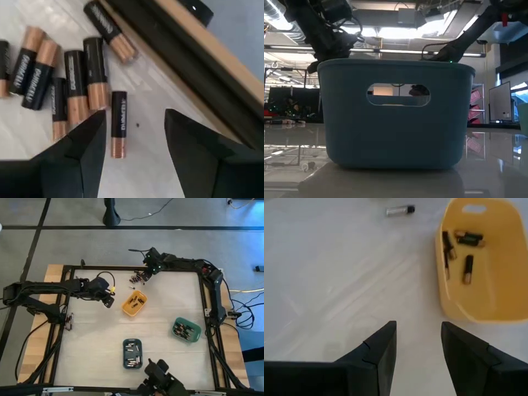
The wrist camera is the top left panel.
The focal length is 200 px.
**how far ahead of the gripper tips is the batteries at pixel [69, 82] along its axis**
30 millimeters

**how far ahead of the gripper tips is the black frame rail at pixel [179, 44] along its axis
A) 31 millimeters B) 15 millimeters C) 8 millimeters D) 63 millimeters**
A) 31 millimeters

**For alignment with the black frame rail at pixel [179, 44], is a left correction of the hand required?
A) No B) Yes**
A) No

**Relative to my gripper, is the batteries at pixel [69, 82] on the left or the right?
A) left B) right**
A) left

